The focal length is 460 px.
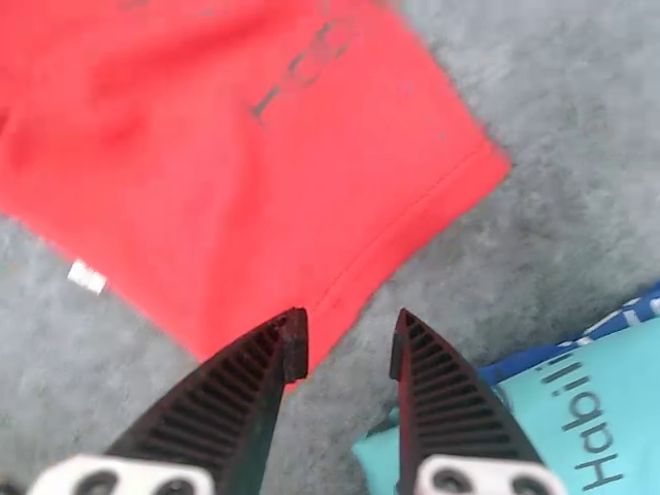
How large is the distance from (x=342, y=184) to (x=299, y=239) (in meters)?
0.031

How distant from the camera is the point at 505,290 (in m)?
0.223

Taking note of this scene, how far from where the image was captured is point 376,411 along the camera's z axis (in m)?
0.231

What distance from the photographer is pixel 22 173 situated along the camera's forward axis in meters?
0.179

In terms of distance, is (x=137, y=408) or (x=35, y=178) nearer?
(x=35, y=178)

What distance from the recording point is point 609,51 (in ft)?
0.656

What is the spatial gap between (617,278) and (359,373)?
0.445 ft

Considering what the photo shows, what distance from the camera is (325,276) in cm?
20.8

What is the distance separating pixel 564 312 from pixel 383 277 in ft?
0.312

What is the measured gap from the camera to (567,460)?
0.195m

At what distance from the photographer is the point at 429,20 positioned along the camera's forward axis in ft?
0.609

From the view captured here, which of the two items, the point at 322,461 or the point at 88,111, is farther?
the point at 322,461

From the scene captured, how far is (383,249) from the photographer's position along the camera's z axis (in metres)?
0.209

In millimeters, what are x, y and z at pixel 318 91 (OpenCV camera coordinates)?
(-9, -63, 187)

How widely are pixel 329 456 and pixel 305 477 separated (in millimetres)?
16

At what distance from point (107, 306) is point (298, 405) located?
0.318 ft

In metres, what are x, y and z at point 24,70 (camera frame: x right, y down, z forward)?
(-0.116, -0.065, 0.170)

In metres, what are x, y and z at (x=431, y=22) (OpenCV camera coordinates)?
(0.036, -0.090, 0.186)

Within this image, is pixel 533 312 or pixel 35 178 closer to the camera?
pixel 35 178

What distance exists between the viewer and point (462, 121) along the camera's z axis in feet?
0.652

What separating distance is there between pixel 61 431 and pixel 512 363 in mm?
209
